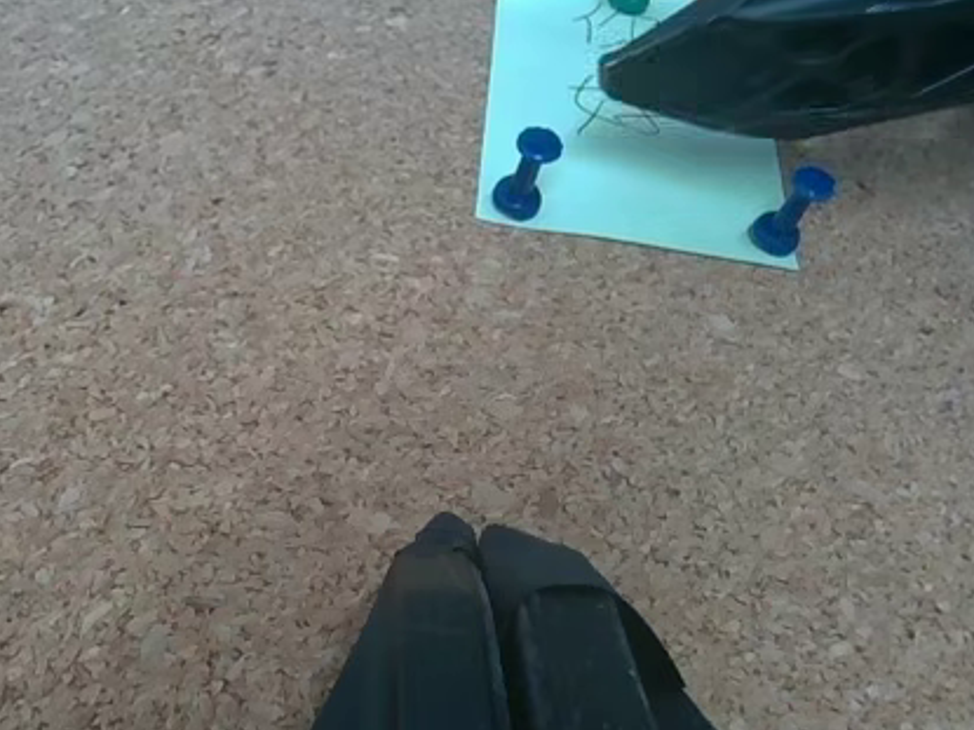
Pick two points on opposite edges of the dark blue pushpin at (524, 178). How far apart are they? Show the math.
True size: about 1.4 cm
Edges: (509, 217), (544, 127)
Apparent size = sqrt((544 - 509)^2 + (217 - 127)^2) = 97 px
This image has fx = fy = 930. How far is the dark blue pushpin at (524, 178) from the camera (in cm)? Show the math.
Distance = focal length * true size / apparent size = 930 * 1.4 / 97 = 13.4 cm
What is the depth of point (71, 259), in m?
0.128
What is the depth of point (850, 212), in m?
0.154
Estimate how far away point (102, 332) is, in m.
0.122
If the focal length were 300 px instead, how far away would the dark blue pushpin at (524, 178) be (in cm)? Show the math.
Distance = focal length * true size / apparent size = 300 * 1.4 / 97 = 4.3 cm
